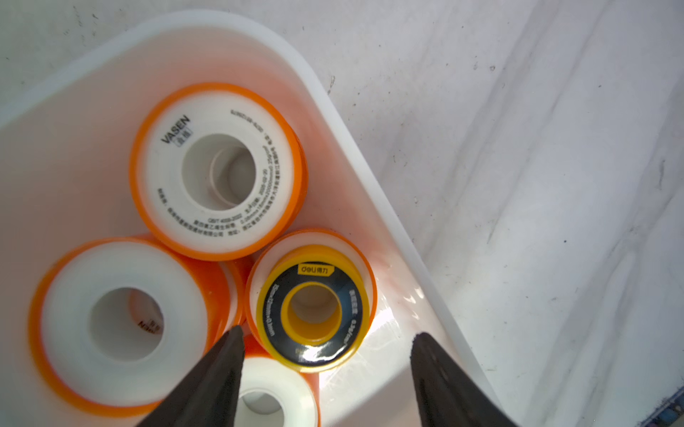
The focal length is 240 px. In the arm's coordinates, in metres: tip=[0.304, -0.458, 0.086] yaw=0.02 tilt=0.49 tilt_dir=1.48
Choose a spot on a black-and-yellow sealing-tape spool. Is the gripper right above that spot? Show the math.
Black-and-yellow sealing-tape spool: at (305, 276)
Where the gripper would land: (334, 321)
Offset right in the picture ≈ -0.015 m
Offset up in the picture ≈ 0.021 m
Picture right, in the arm's axes = (cos(yaw), sin(yaw)) = (cos(0.02), sin(0.02)) = (1.000, 0.020)
Picture up, in the arm's axes = (-sin(yaw), cos(yaw)) = (-0.020, 1.000)
Move = offset right * picture right + offset up * picture up = -0.015 * (1.000, 0.020) + 0.021 * (-0.020, 1.000) = (-0.015, 0.021) m
Goal = tip + move = (0.304, -0.458) + (-0.015, 0.021) = (0.289, -0.437) m
Distance to move = sqrt((-0.015)^2 + 0.021^2) = 0.026 m
Lined up (within 0.02 m)? 0.026 >= 0.02, so no
